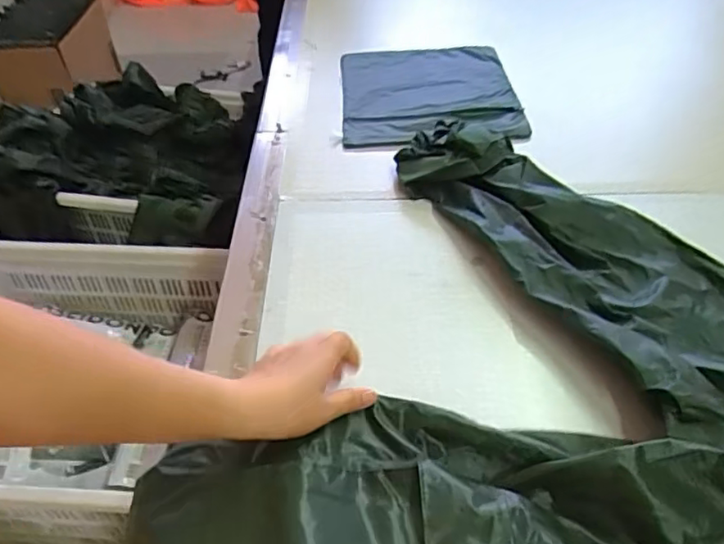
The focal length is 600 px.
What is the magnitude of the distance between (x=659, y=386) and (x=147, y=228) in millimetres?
1248

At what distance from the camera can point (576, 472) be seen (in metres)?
0.445

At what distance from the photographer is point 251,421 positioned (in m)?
0.431

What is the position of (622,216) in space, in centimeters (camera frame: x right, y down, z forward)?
(29.7, -6.3, 68.2)

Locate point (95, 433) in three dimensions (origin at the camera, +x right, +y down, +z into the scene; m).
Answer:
(-0.165, 0.100, 0.370)

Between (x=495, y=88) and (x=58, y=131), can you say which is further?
(x=58, y=131)

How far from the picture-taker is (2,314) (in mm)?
324

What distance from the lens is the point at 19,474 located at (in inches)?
42.87

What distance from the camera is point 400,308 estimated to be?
629 mm

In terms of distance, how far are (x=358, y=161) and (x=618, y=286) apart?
1.226 ft

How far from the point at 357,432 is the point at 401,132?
1.700ft

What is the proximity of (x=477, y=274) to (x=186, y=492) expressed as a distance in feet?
1.239

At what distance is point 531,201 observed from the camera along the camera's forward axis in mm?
692

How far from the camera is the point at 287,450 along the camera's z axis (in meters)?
0.457

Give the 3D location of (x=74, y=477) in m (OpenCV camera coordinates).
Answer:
(-0.539, 0.384, 1.117)

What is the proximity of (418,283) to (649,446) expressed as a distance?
0.922ft

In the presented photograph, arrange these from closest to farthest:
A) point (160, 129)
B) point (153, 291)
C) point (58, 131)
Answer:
point (153, 291), point (58, 131), point (160, 129)

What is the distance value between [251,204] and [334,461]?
1.311ft

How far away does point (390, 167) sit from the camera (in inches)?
31.01

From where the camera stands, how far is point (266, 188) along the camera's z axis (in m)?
0.783

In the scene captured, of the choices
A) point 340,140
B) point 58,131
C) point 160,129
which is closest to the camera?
point 340,140

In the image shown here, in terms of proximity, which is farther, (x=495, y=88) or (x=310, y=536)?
(x=495, y=88)

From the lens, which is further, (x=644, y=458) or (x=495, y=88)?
(x=495, y=88)
